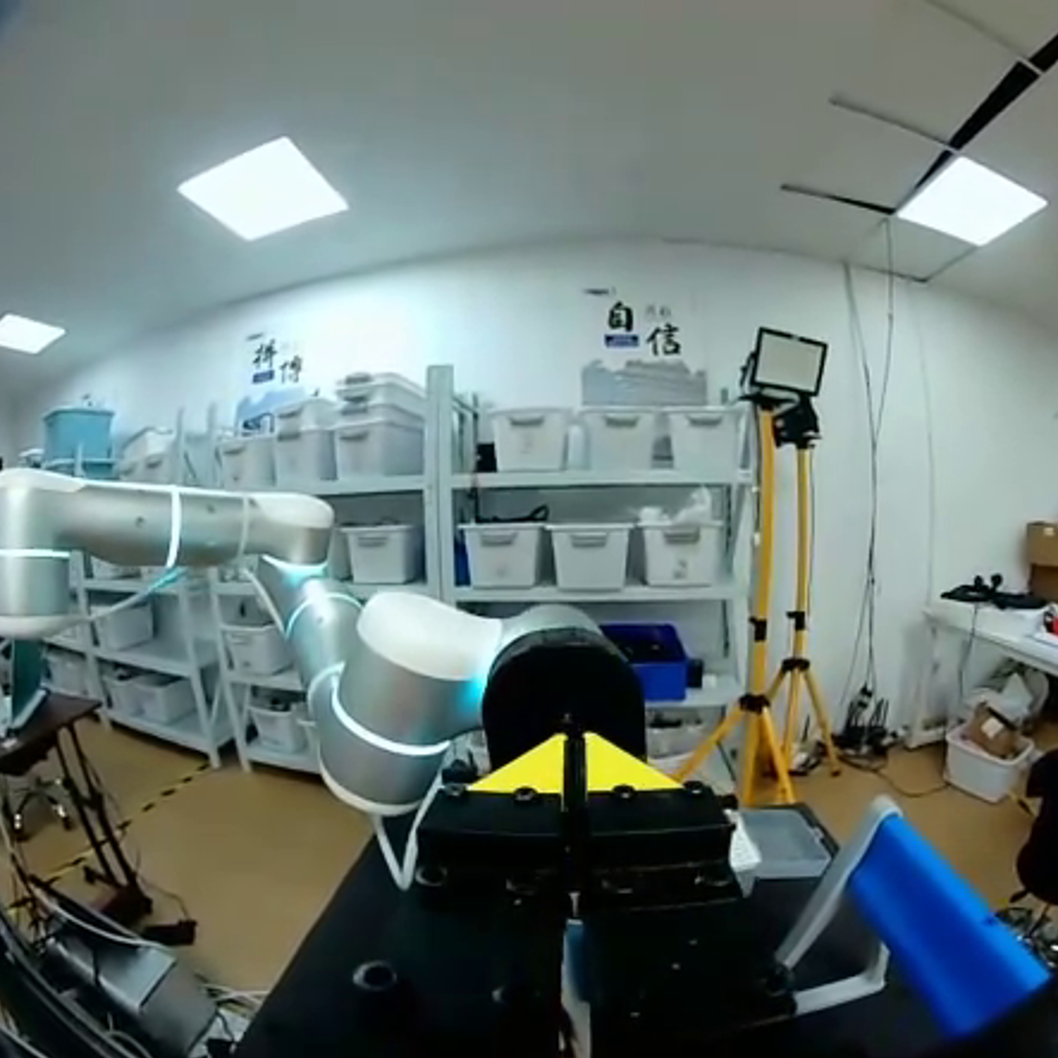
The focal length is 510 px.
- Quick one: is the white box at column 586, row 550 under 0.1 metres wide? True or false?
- False.
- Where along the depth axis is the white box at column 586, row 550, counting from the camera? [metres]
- 1.73 metres.
